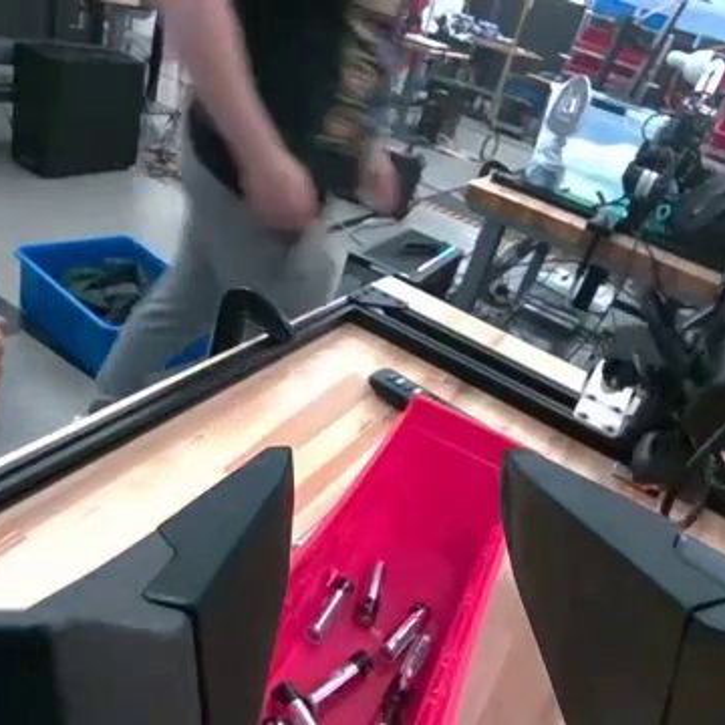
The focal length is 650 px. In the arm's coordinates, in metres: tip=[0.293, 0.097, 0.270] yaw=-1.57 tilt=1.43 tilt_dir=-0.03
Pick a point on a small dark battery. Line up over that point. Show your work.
Small dark battery: at (367, 607)
Where the gripper would land: below the image
Error right in the image ≈ 0.071 m
Error up in the image ≈ 0.216 m
Image right, in the arm's axes = (cos(yaw), sin(yaw)) = (cos(-1.57), sin(-1.57)) = (0.001, -1.000)
Image up, in the arm's axes = (-sin(yaw), cos(yaw)) = (1.000, 0.001)
Move = error right × image right + error up × image up = 0.071 × (0.001, -1.000) + 0.216 × (1.000, 0.001) = (0.216, -0.071) m
New position = tip + move = (0.293, 0.097) + (0.216, -0.071) = (0.509, 0.026) m
Distance to move = √(0.216² + (-0.071)²) = 0.227 m
Lined up to begin with (within 0.02 m)? 0.227 ≥ 0.02, so no
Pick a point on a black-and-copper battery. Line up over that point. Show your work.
Black-and-copper battery: at (415, 617)
Where the gripper would land: below the image
Error right in the image ≈ 0.103 m
Error up in the image ≈ 0.211 m
Image right, in the arm's axes = (cos(yaw), sin(yaw)) = (cos(-1.57), sin(-1.57)) = (0.001, -1.000)
Image up, in the arm's axes = (-sin(yaw), cos(yaw)) = (1.000, 0.001)
Move = error right × image right + error up × image up = 0.103 × (0.001, -1.000) + 0.211 × (1.000, 0.001) = (0.211, -0.103) m
New position = tip + move = (0.293, 0.097) + (0.211, -0.103) = (0.504, -0.006) m
Distance to move = √(0.211² + (-0.103)²) = 0.235 m
Lined up to begin with (within 0.02 m)? 0.235 ≥ 0.02, so no
